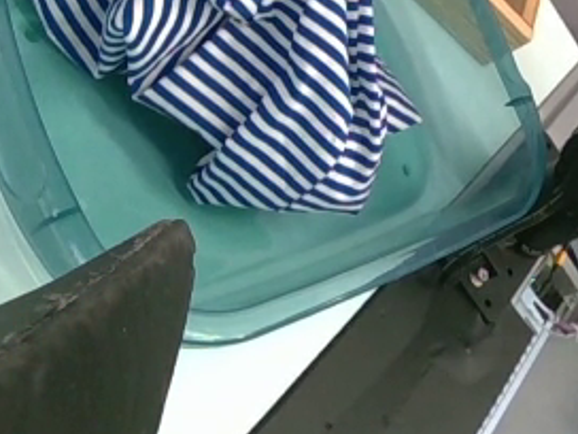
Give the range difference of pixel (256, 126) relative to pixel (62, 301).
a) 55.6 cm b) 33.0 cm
b
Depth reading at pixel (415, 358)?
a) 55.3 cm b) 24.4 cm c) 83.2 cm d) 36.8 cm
a
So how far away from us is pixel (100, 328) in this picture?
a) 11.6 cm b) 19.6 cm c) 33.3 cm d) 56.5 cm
a
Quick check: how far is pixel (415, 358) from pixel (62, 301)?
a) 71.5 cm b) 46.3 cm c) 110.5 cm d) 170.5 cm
b
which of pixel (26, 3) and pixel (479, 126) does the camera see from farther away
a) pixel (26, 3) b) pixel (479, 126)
b
